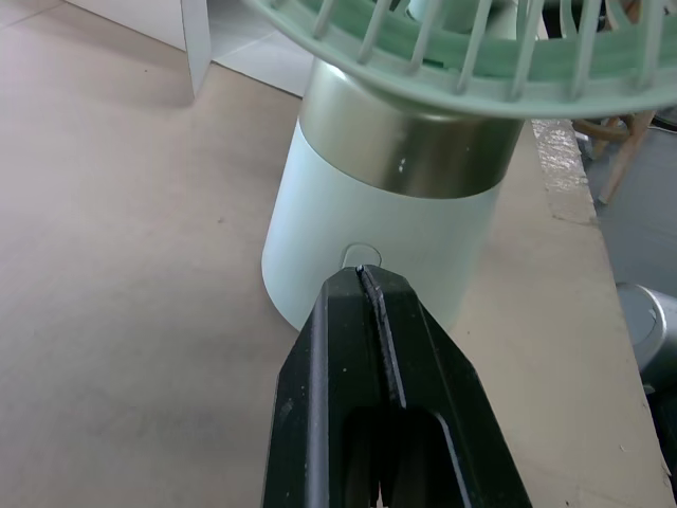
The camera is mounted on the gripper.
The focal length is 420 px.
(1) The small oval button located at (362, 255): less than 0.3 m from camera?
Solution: Yes
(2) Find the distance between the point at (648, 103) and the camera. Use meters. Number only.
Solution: 0.070
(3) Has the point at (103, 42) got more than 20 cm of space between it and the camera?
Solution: Yes
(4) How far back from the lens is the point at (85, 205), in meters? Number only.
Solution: 0.171
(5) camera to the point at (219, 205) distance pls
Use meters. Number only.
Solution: 0.178
